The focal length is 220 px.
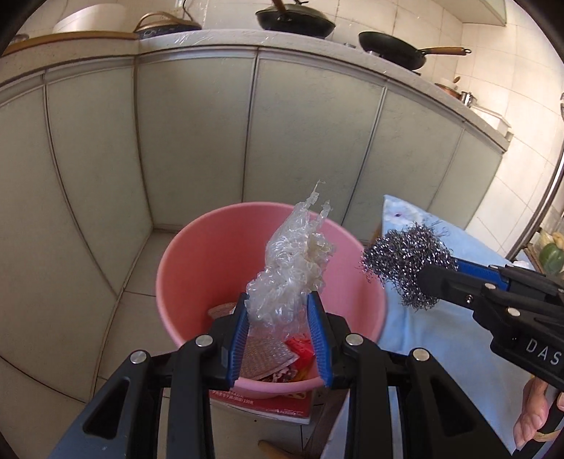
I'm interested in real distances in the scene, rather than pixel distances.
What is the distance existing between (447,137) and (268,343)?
90.6 cm

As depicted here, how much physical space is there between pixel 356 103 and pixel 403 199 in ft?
1.44

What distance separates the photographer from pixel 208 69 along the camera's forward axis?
498 millimetres

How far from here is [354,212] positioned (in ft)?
2.80

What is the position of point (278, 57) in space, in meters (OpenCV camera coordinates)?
(-0.008, -0.487, 0.493)

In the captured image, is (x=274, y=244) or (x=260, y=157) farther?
(x=260, y=157)

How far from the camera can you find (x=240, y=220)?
0.28m

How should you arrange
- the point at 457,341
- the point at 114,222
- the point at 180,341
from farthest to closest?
the point at 114,222
the point at 457,341
the point at 180,341

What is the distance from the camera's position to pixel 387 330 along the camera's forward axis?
0.17 meters

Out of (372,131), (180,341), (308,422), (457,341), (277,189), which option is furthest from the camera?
(277,189)

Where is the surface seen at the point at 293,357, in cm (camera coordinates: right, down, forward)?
(1.6, 17.9, 27.6)

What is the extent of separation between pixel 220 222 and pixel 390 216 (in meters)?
0.26

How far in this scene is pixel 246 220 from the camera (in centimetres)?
28.6

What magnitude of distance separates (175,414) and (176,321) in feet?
0.43

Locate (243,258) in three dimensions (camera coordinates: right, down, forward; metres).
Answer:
(-0.056, 0.041, 0.317)

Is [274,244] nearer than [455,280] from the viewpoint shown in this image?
No

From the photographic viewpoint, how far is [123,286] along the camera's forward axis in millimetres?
603

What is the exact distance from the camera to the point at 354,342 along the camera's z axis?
74 mm

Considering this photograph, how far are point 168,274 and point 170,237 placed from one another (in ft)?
2.49

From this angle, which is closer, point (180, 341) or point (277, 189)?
point (180, 341)

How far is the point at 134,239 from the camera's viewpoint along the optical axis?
68.0 cm

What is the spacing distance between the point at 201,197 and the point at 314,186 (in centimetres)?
41.2

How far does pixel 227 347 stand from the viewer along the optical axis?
0.07 metres
